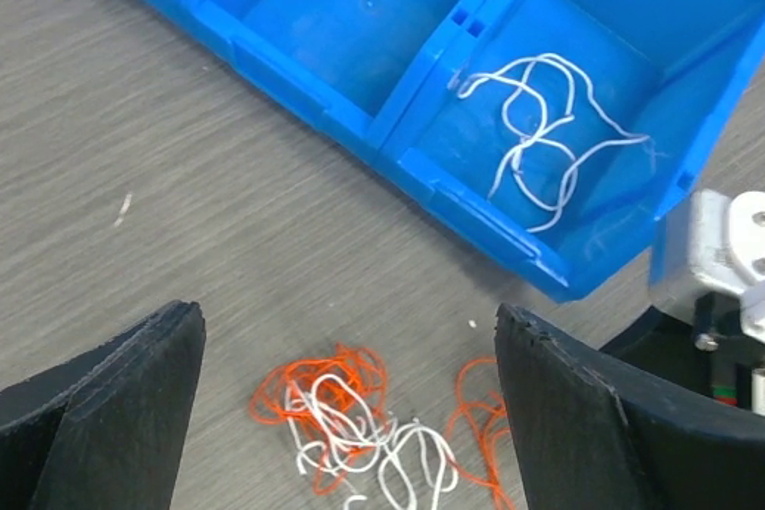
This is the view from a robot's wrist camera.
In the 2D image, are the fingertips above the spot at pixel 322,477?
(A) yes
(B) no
A

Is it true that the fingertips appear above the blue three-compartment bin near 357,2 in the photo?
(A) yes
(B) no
B

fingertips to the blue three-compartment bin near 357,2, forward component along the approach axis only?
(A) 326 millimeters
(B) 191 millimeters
A

